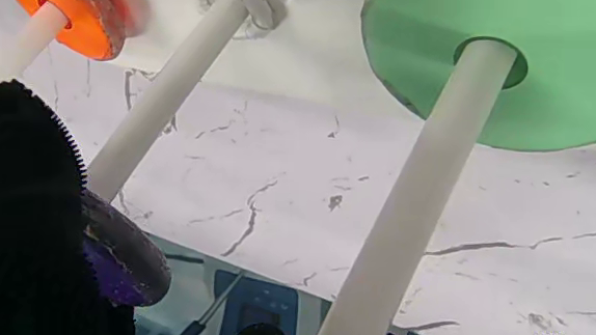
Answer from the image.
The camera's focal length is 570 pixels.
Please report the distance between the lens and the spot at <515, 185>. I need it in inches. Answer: Somewhere near 7.6 inches.
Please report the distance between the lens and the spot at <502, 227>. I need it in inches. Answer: Somewhere near 8.5 inches.
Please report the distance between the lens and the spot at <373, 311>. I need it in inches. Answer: Somewhere near 4.0 inches.
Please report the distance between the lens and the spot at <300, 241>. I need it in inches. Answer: Somewhere near 12.3 inches.
